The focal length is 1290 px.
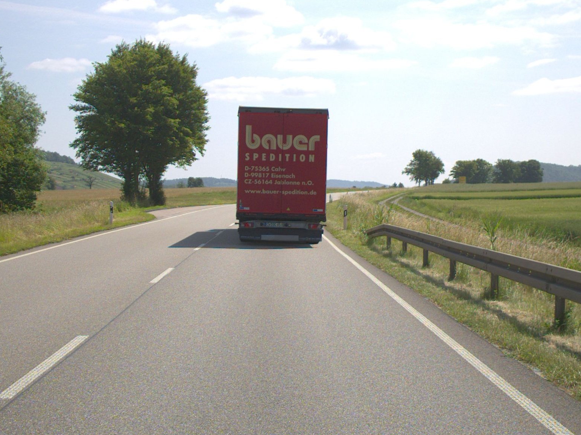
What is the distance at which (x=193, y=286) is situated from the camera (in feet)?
67.3

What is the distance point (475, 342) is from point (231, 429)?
5529 millimetres

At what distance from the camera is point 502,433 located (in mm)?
8301

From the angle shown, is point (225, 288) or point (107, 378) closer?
point (107, 378)

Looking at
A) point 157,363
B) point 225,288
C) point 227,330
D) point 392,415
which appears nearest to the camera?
point 392,415

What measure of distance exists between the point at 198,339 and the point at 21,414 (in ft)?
15.4

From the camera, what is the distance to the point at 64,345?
41.7 ft

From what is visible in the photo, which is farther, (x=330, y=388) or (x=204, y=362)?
(x=204, y=362)

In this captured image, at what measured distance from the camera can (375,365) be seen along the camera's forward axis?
1144cm

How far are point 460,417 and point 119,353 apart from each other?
4233mm

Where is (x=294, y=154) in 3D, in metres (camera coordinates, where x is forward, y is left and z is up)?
(35.75, -0.10, 1.74)

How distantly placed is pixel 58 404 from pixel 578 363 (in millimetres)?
4526

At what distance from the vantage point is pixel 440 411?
9.17m

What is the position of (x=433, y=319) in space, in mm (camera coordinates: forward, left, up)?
(15758, -1744, -1244)

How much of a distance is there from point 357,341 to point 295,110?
2504 cm

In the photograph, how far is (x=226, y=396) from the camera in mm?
9629

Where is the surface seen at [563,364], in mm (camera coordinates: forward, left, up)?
(11271, -2385, -1279)

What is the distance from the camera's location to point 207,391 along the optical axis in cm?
985

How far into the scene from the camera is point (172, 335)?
538 inches

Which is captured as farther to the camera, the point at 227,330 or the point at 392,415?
the point at 227,330

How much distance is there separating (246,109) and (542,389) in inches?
1029

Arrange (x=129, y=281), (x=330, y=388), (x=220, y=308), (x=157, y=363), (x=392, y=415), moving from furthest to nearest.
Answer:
(x=129, y=281) > (x=220, y=308) > (x=157, y=363) > (x=330, y=388) > (x=392, y=415)

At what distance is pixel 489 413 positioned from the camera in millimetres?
9000
